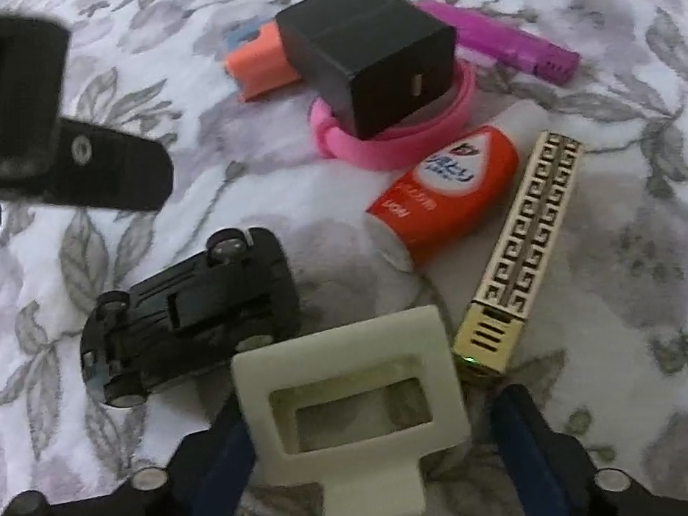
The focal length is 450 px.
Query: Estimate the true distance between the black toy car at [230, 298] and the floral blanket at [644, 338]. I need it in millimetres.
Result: roughly 122 mm
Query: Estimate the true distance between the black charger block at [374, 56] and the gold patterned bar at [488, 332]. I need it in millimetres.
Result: roughly 82 mm
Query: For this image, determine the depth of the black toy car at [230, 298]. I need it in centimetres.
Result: roughly 11.5 cm
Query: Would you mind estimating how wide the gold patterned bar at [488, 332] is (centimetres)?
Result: roughly 1.5 cm
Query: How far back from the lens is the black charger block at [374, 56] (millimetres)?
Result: roughly 119 mm
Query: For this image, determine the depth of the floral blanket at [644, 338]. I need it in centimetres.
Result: roughly 12.2 cm
